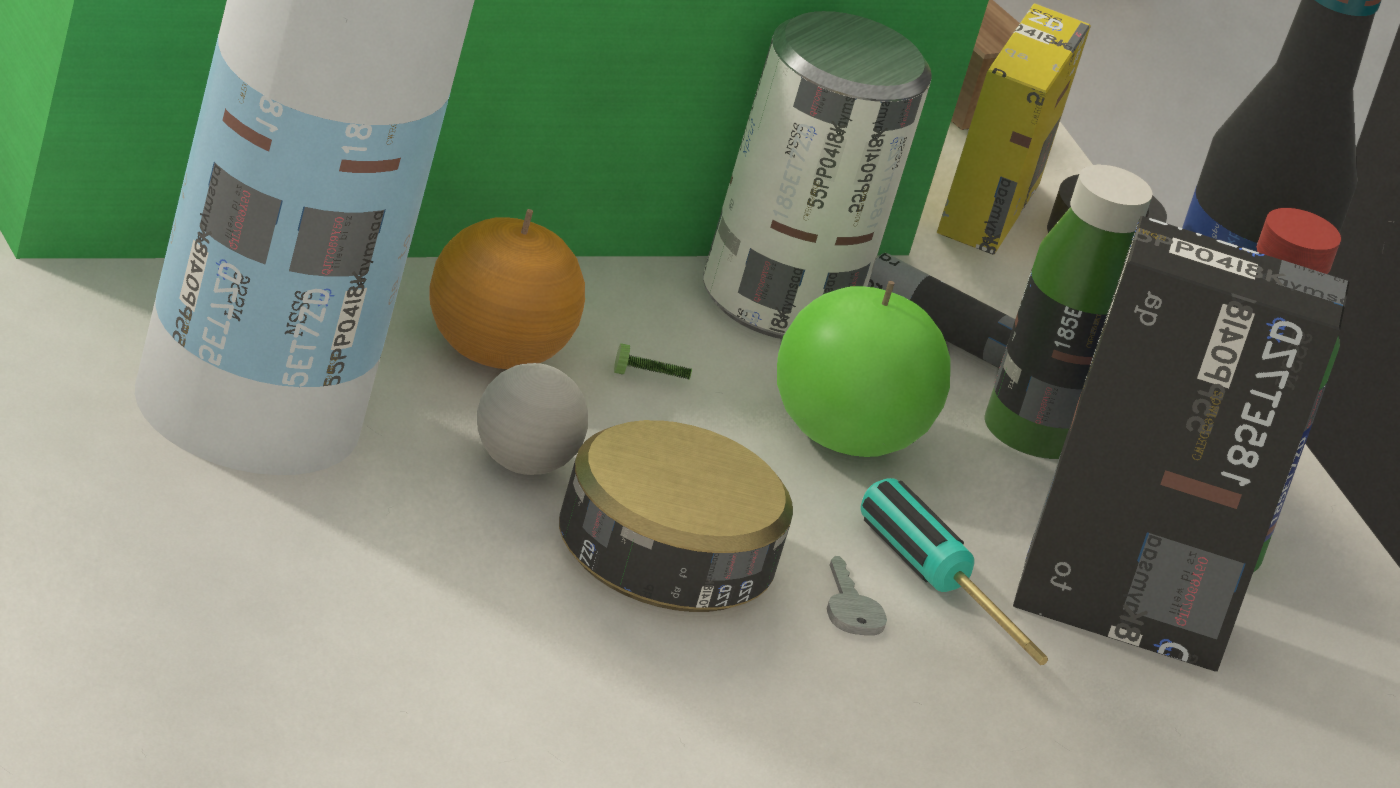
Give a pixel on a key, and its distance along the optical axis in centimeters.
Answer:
[853,605], 228.5 centimeters

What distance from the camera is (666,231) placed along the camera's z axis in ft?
8.122

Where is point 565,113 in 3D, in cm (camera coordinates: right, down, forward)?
(-5.4, -11.3, 241.9)

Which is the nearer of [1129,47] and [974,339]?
[974,339]

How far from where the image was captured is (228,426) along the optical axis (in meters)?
2.254

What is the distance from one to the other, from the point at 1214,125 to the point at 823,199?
2.226 metres

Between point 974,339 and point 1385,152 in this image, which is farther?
point 1385,152

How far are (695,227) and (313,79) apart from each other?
0.335m

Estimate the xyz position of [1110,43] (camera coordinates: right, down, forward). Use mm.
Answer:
(319, -273, 4681)

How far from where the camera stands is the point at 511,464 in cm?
229.6

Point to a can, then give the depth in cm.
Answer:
[675,516], 224.6 cm

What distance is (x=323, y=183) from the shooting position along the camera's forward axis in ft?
7.217

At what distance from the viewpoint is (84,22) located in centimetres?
230.1

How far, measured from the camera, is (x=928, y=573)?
2.308 metres

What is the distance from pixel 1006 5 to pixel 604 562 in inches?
97.73

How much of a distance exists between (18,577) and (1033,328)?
453 mm

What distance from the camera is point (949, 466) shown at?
2397 mm

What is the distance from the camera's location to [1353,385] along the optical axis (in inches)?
121.11
